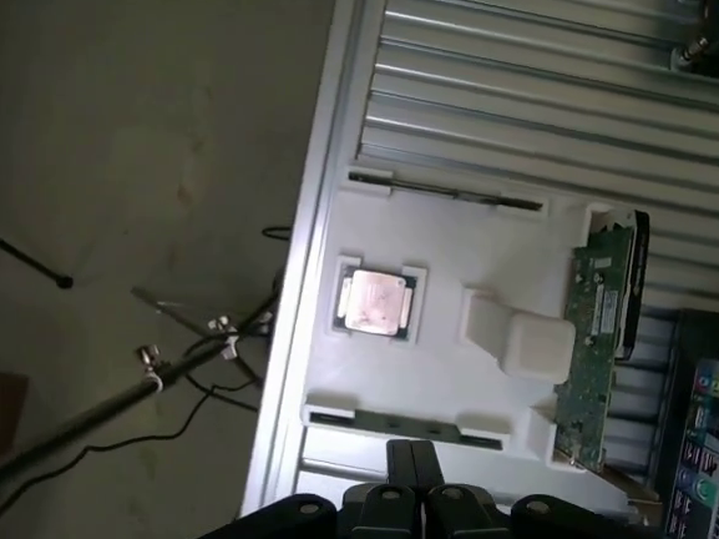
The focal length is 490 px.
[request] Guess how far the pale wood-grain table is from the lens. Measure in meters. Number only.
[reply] No pale wood-grain table in view
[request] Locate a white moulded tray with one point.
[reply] (475,243)
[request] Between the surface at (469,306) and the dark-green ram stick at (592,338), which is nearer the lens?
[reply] dark-green ram stick at (592,338)
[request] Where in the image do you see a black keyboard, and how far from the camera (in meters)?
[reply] No black keyboard in view
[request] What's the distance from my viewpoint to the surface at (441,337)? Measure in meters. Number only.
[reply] 0.355
